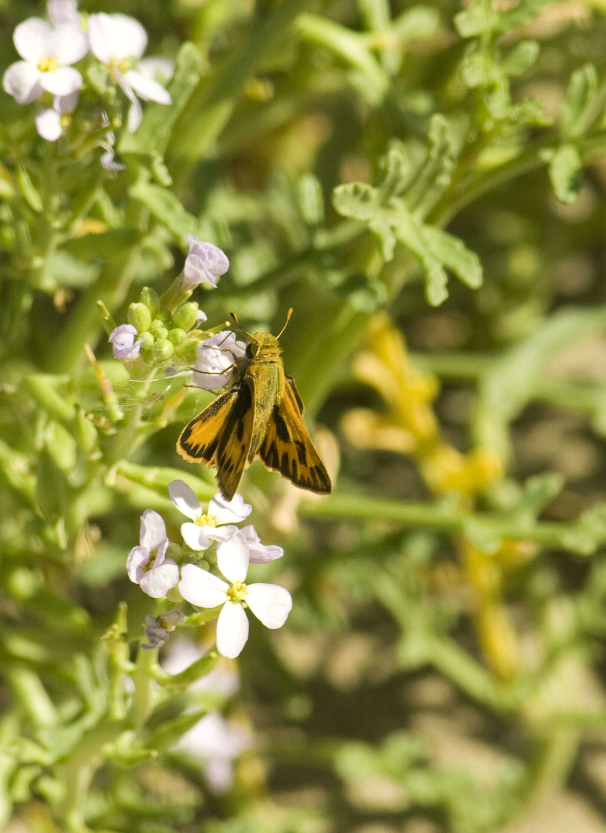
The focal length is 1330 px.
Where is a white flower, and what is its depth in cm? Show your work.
Pixel: (234, 596)
Edge pixels: (194, 564), (269, 627)
Apparent size = √((269 - 194)² + (627 - 564)²) = 98 px
Actual size ≈ 1.2 cm
Distance = focal length × actual size / apparent size = 1330 × 1.2 / 98 = 16.3 cm
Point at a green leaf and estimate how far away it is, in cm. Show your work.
Pixel: (180, 98)
Edge pixels: (147, 148), (196, 49)
Apparent size = √((196 - 147)² + (148 - 49)²) = 110 px
Actual size ≈ 1.6 cm
Distance = focal length × actual size / apparent size = 1330 × 1.6 / 110 = 19.3 cm
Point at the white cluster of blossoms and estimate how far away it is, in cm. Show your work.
Pixel: (226, 561)
Edge pixels: (146, 510), (280, 626)
Apparent size = √((280 - 146)² + (626 - 510)²) = 177 px
Actual size ≈ 2.1 cm
Distance = focal length × actual size / apparent size = 1330 × 2.1 / 177 = 15.8 cm
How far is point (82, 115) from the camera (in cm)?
18.6
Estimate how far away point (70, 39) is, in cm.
18.5
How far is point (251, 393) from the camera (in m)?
0.17
